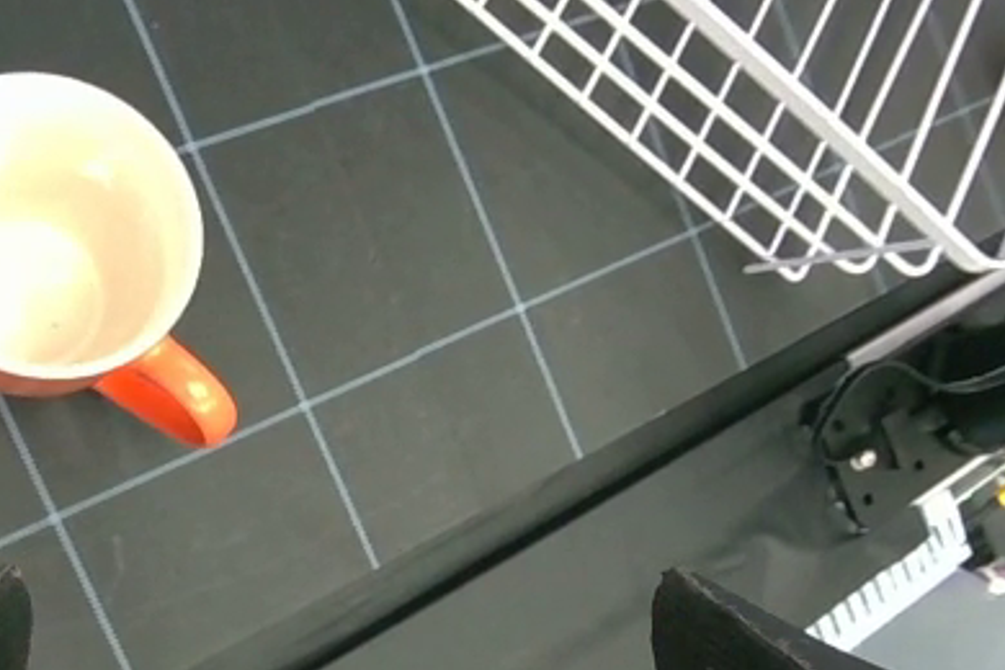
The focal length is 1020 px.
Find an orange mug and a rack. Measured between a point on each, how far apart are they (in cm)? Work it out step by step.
Orange mug: pixel (42, 222), depth: about 35.1 cm
Rack: pixel (776, 19), depth: about 50.0 cm
Difference in the image plane: about 34.7 cm
Depth difference = 50.0 - 35.1 = 14.9 cm
Total distance = sqrt(difference in the image plane^2 + depth difference^2) = sqrt(34.7^2 + 14.9^2) = 37.8 cm
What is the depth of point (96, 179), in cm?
30.7
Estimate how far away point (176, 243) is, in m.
0.286
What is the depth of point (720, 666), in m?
0.124
